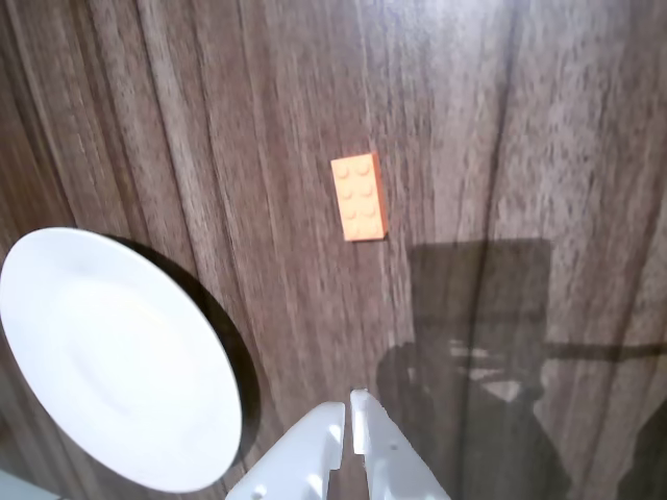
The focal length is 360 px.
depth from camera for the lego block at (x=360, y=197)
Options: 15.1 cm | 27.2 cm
15.1 cm
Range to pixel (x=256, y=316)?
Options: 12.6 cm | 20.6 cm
20.6 cm
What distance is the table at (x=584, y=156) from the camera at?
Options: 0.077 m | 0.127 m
0.127 m
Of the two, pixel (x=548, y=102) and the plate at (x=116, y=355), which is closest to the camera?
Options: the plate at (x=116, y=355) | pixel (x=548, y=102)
pixel (x=548, y=102)
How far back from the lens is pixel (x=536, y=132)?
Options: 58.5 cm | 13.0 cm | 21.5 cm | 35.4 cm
13.0 cm
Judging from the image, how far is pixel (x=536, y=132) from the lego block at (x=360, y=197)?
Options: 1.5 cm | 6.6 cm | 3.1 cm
6.6 cm
